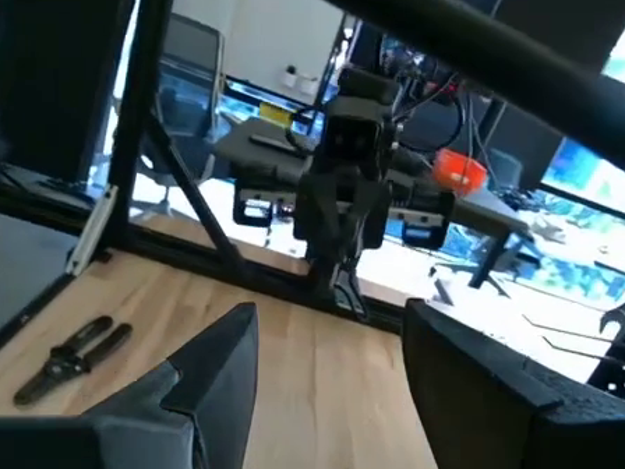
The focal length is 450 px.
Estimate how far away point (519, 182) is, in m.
3.23
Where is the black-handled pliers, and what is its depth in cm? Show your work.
Pixel: (69, 365)
Opposite edges: (14, 399), (121, 324)
Size in the image = sqrt((121 - 14)^2 + (399 - 324)^2) = 131 px
Physical size ≈ 14.8 cm
Distance = focal length * physical size / size in the image = 450 * 14.8 / 131 = 50.8 cm
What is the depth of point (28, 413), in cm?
42.6
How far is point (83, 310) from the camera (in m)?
0.58
